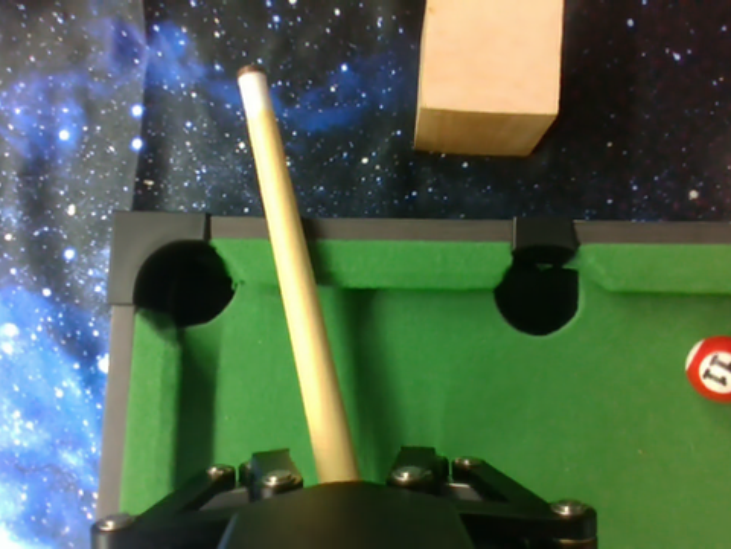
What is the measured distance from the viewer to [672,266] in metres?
0.267

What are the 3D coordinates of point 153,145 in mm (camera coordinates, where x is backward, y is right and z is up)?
(-347, -108, 65)

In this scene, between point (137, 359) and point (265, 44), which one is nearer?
point (137, 359)

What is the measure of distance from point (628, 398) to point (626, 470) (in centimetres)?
2.8

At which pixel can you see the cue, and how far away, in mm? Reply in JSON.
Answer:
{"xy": [296, 305], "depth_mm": 255}

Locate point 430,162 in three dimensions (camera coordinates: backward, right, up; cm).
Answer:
(-34.4, 3.2, 5.6)

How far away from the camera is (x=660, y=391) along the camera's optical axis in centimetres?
27.7

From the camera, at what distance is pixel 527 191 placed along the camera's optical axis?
13.42 inches

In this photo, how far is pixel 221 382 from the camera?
280 millimetres

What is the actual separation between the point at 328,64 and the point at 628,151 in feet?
0.513

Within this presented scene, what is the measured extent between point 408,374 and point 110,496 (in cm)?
12.3

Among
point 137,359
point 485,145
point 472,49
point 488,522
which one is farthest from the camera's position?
point 485,145

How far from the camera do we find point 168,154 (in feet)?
1.138

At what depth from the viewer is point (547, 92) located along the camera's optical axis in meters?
0.287

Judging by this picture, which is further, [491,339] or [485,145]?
[485,145]

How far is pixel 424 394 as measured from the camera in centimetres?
27.9

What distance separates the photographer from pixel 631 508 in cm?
27.3

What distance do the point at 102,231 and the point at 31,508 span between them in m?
0.136
